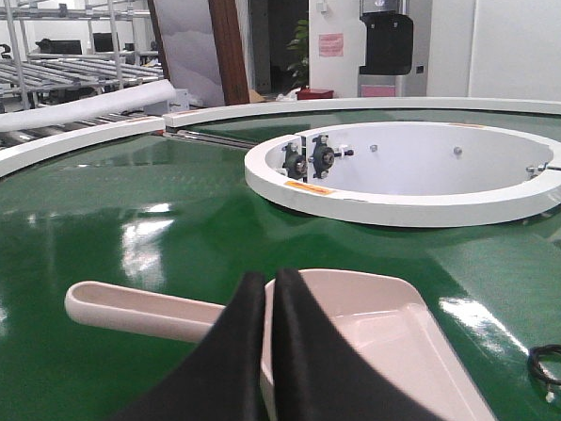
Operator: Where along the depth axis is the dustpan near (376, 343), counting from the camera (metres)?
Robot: ~0.397 metres
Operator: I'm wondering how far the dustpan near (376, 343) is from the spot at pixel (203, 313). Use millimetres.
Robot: ~157 millimetres
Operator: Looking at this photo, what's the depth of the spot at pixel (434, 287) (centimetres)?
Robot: ~48.6 centimetres
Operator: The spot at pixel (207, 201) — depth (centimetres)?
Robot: ~75.0 centimetres
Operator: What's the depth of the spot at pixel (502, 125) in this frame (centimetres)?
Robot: ~130.1 centimetres
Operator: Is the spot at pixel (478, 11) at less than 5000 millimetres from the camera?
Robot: yes
